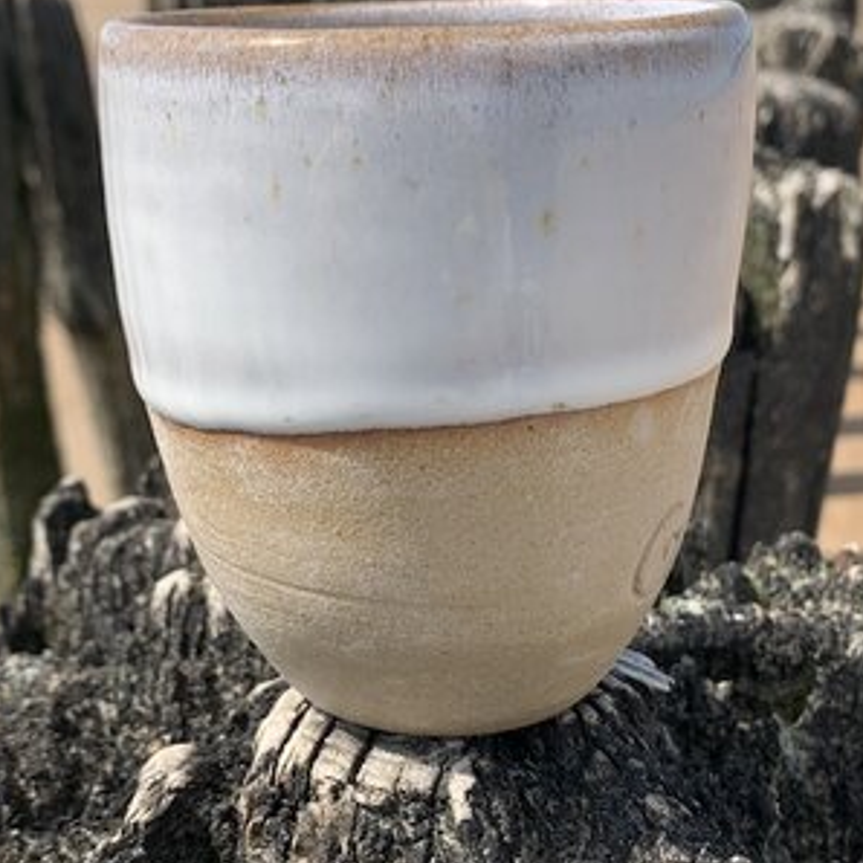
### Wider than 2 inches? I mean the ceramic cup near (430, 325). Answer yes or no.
yes

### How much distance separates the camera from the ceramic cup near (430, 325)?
13.5 inches

